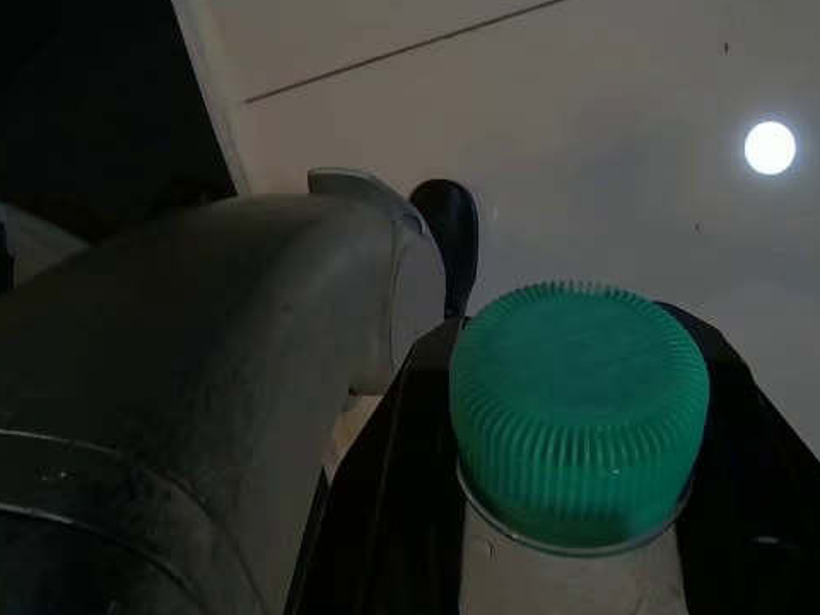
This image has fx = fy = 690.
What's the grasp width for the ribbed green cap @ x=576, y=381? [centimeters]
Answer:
2.5 cm
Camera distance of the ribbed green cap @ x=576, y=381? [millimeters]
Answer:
70 mm
